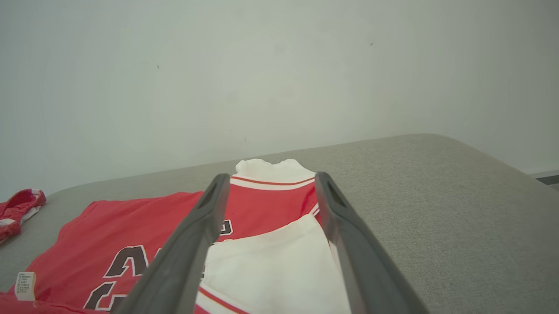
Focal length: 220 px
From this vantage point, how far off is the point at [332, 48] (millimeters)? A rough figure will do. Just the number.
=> 540
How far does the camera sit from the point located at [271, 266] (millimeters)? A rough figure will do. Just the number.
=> 216
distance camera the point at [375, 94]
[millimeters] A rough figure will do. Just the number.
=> 584
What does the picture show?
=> A robot gripper's two dark fingers reach over a garment lying on a grey surface in front of a pale wall.
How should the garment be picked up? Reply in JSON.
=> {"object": "garment", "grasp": "pinch a fold or edge of the fabric between the fingers", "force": "gentle but firm", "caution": "lift slowly so it does not snag or slip"}
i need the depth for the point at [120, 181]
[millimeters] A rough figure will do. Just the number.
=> 515
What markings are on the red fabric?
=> It has dark letter-like shapes outlined in white.
